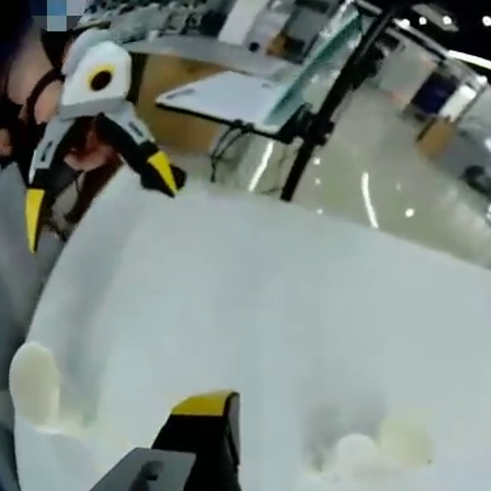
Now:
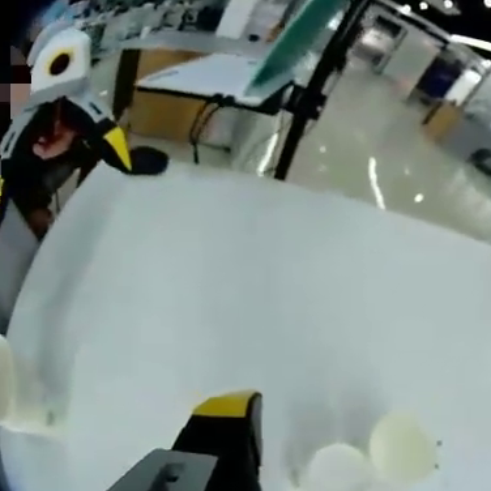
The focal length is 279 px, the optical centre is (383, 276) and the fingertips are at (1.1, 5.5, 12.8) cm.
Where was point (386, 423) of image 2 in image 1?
[388, 424]
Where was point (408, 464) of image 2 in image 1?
[409, 456]
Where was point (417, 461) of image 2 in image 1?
[417, 454]
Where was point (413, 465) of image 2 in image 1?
[414, 457]
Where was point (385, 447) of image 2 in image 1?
[390, 441]
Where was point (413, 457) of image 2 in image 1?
[413, 451]
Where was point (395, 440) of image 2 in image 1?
[398, 439]
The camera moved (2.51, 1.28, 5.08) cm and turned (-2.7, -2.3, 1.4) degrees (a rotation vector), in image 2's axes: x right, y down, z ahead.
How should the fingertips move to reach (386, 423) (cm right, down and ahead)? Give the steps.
Match in image 1: (388, 424)
Lens distortion: too large to triangulate
Depth ~ 22.6 cm
Right of the camera ~ 0.3 cm
Down from the camera ~ 13.2 cm
From the fingertips = (right, down, depth) - fingertips = (0.3, 13.2, 22.6) - (1.1, 5.5, 12.8) = (-0.8, 7.7, 9.8) cm
Would the fingertips close on that exact spot? no
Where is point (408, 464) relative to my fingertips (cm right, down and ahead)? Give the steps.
Match in image 1: (409, 456)
Lens distortion: too large to triangulate
Depth ~ 20.6 cm
Right of the camera ~ 2.2 cm
Down from the camera ~ 16.7 cm
From the fingertips = (right, down, depth) - fingertips = (2.2, 16.7, 20.6) - (1.1, 5.5, 12.8) = (1.1, 11.2, 7.8) cm
Would the fingertips close on that exact spot? no
